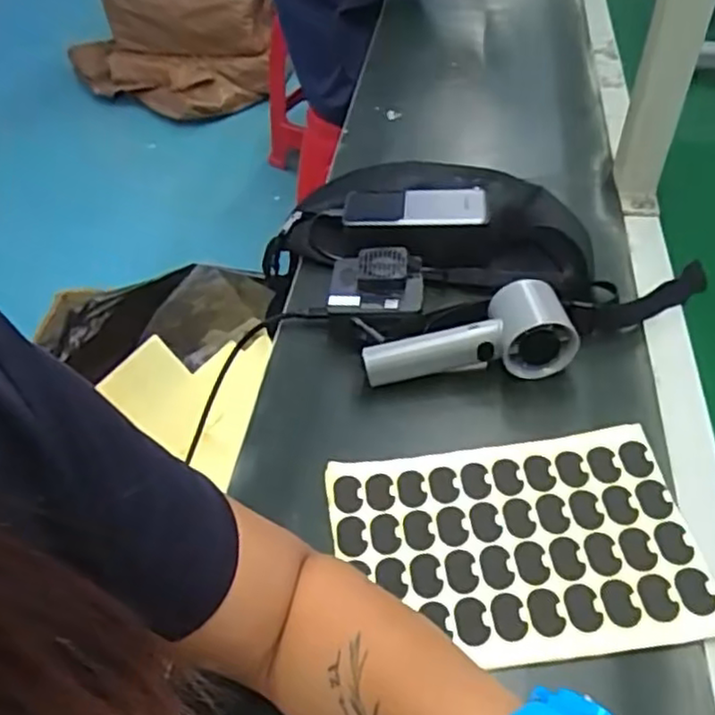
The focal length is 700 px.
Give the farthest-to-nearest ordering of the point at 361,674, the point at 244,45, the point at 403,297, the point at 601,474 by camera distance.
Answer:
1. the point at 244,45
2. the point at 403,297
3. the point at 601,474
4. the point at 361,674

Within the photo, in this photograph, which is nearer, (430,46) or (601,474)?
(601,474)

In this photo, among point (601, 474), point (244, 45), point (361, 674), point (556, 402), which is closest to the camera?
point (361, 674)

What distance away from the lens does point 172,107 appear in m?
2.44

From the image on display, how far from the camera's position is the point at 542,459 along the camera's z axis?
48.5cm

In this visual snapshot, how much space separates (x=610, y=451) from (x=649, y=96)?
36.6 cm

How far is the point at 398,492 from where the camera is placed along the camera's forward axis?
1.568 feet

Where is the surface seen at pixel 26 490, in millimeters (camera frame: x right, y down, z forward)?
(-100, 40, 212)

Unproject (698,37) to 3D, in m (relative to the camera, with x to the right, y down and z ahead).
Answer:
(0.292, -0.274, 0.601)

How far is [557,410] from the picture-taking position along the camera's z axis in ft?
1.71

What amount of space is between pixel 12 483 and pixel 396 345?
355 millimetres

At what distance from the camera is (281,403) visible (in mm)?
535

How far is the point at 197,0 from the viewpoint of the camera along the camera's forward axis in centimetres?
225.0

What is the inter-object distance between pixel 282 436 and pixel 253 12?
87.14 inches

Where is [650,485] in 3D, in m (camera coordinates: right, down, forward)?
(0.194, 0.085, 0.456)

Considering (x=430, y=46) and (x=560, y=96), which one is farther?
(x=430, y=46)

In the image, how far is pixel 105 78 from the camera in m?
2.51

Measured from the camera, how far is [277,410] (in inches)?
20.86

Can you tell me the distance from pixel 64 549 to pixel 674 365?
476 mm

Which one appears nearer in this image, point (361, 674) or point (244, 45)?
point (361, 674)

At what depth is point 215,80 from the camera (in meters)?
2.38

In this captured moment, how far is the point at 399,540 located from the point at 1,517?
0.29 meters

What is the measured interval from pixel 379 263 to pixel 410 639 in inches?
14.03
